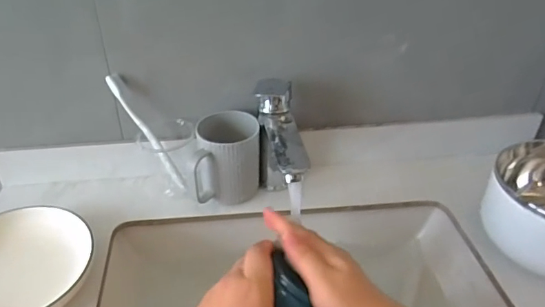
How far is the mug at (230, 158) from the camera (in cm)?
59.7
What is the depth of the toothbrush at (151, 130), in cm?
59.2
